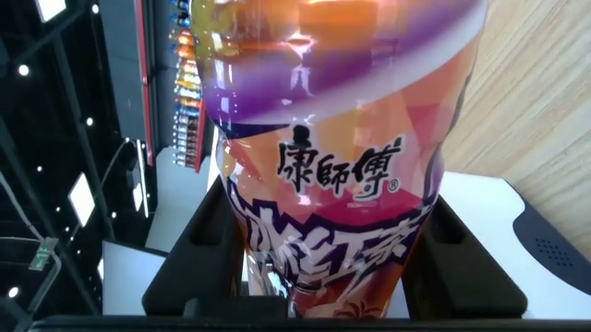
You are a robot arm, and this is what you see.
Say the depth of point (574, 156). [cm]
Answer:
Somewhere near 16 cm.
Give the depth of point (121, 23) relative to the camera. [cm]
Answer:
179 cm or so.
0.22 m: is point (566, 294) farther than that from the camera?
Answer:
No.
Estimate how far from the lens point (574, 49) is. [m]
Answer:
Close to 0.17 m.
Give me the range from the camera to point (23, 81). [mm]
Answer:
2741 mm.
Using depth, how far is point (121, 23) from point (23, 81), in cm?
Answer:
I get 170 cm.
